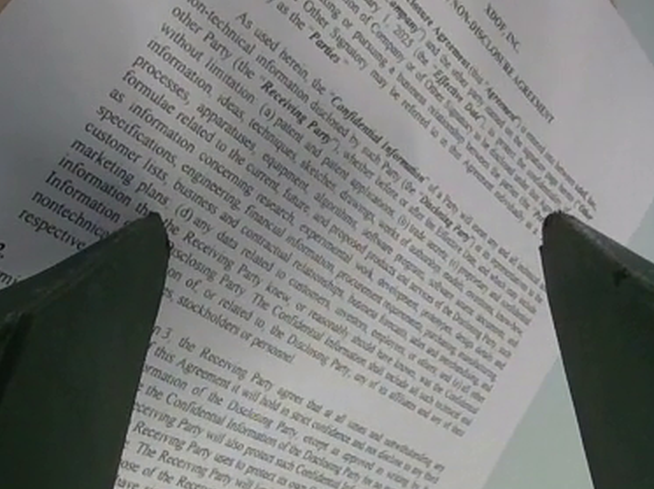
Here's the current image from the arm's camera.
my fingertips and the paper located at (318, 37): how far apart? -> 2.0 in
